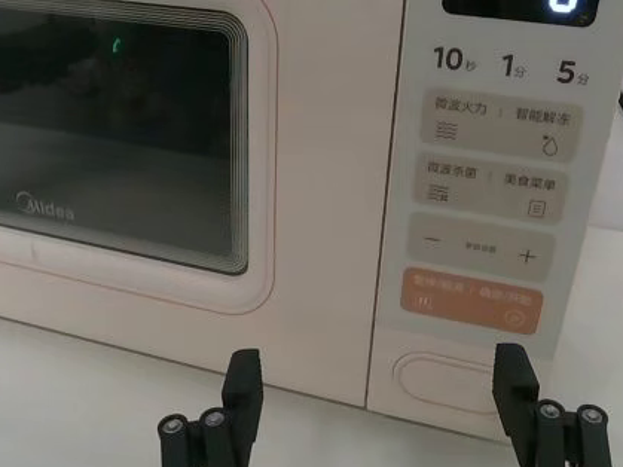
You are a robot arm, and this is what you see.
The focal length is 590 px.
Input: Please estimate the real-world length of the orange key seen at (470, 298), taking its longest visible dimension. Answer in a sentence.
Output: I'd guess 6.0 cm.
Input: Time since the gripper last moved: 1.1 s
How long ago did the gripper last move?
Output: 1.1 seconds ago
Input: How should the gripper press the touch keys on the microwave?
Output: Gently, with one closed fingertip
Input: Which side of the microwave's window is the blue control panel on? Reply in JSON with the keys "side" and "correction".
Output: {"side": "right", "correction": "The control panel is whitish, not blue."}
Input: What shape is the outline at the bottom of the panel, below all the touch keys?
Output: A rounded, elongated oval
